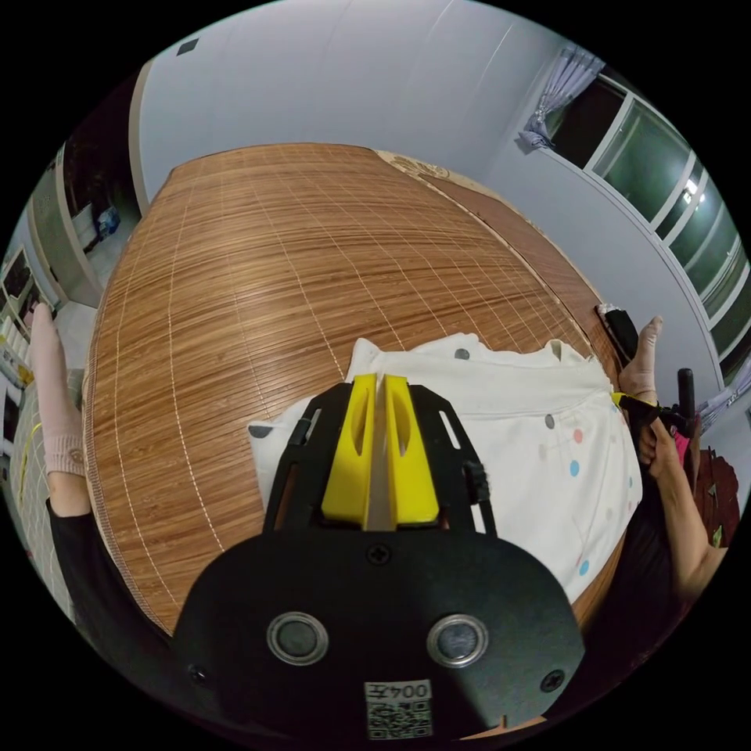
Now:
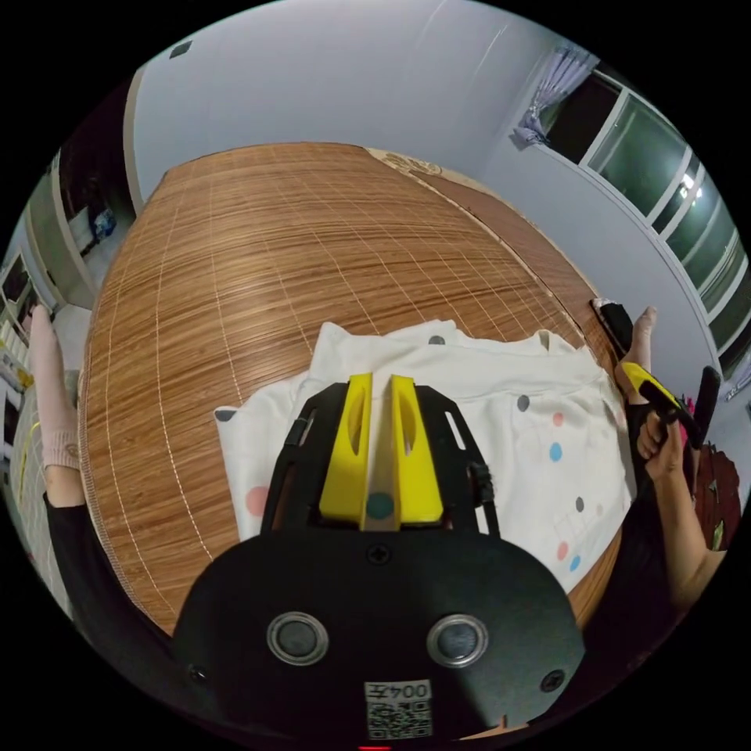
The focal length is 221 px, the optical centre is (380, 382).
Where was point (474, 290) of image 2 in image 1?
[488, 298]
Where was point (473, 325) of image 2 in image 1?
[489, 334]
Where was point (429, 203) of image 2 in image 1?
[441, 208]
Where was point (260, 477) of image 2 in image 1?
hidden
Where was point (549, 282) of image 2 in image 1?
[556, 288]
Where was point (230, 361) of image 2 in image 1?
[251, 369]
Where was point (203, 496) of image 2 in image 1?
[226, 509]
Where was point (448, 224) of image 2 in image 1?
[460, 230]
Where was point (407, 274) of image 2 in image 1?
[424, 281]
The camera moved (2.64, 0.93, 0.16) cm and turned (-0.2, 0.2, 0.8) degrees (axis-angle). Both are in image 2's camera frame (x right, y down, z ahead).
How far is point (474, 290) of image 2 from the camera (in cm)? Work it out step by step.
In image 1: (488, 298)
Lens distortion: too large to triangulate
Depth ≈ 38.4 cm
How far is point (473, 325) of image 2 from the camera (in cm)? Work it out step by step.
In image 1: (489, 334)
Lens distortion: too large to triangulate
Depth ≈ 33.6 cm
